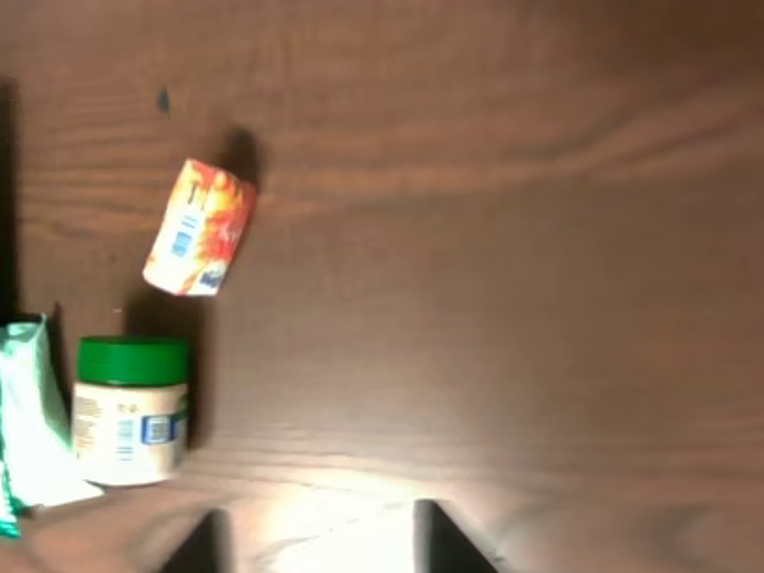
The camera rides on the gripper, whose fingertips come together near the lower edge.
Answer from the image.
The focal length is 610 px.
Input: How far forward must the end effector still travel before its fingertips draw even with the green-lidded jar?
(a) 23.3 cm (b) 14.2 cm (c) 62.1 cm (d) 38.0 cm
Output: a
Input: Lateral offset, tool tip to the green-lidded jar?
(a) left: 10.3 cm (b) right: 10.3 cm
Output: a
